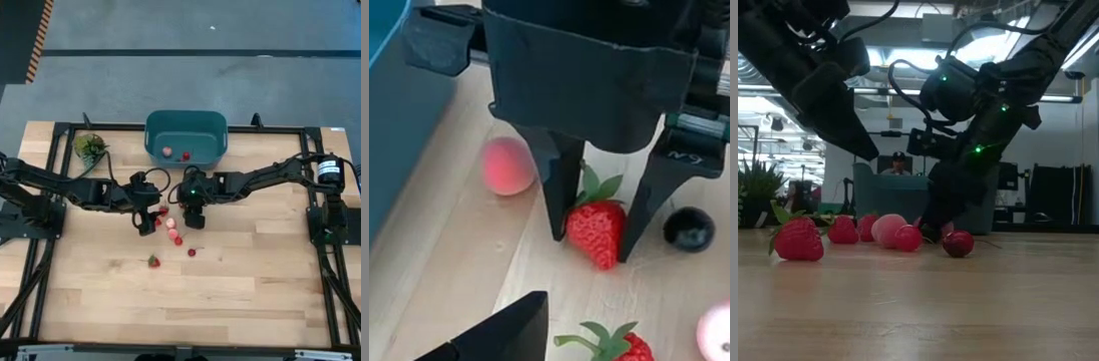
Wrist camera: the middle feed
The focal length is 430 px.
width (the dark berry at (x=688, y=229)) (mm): 25
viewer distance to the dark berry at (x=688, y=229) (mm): 211
